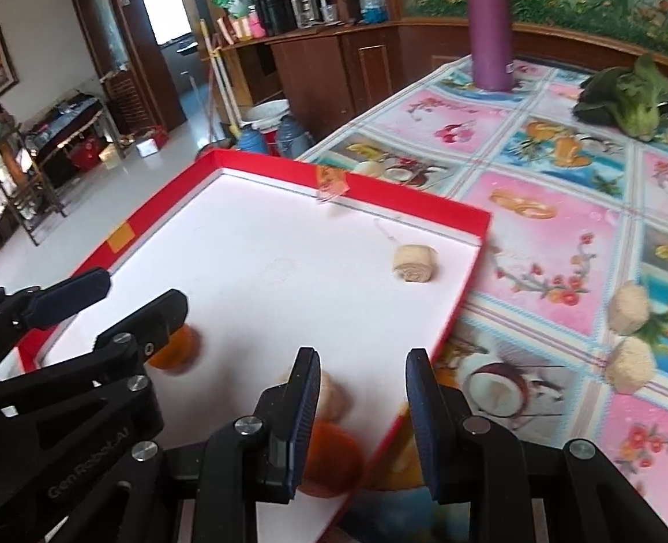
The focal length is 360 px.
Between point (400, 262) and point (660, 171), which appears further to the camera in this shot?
point (660, 171)

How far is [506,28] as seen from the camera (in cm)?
34.8

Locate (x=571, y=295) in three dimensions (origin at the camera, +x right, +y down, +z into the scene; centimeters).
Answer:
(14.2, 1.5, 17.9)

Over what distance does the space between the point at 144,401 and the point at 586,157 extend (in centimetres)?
38.0

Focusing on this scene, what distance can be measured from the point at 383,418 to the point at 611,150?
0.346m

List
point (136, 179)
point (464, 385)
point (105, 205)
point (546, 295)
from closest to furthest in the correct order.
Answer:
point (464, 385) → point (546, 295) → point (105, 205) → point (136, 179)

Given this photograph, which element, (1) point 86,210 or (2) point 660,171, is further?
(1) point 86,210

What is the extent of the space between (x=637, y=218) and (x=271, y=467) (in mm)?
296

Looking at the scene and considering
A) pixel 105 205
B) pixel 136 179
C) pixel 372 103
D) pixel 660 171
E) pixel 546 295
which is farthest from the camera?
pixel 136 179

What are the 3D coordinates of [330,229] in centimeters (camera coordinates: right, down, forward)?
(-0.3, -3.0, 25.3)

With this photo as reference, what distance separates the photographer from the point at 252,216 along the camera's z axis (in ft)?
0.920

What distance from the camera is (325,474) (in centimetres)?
12.0

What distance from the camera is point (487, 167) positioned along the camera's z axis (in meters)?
0.283

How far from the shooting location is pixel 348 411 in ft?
0.533

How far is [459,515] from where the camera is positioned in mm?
119

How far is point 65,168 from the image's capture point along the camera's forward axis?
2961 millimetres

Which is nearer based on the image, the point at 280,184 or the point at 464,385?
the point at 464,385

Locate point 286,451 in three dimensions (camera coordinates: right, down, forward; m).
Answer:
(-0.011, 0.041, 0.074)

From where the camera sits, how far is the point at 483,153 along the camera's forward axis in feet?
0.985

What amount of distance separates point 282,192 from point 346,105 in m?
1.329

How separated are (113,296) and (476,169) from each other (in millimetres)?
325

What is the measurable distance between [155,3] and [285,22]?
3.854m

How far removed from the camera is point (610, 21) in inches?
27.06
